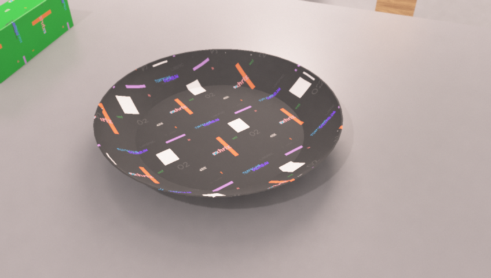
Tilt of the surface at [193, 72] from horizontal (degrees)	38
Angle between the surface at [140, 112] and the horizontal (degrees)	36
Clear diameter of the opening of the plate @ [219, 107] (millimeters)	276
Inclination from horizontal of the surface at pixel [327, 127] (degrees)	41
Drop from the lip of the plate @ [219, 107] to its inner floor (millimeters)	33
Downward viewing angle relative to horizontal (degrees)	39
